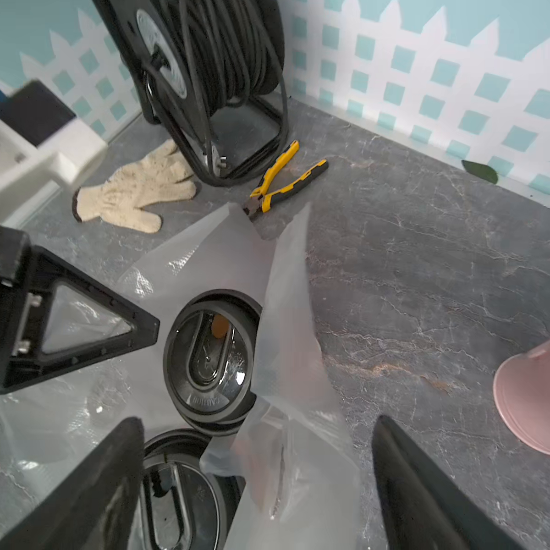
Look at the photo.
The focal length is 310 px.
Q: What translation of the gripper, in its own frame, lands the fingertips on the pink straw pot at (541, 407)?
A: Right by 24.3 cm, down by 13.2 cm and forward by 12.6 cm
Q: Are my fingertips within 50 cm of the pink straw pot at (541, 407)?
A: Yes
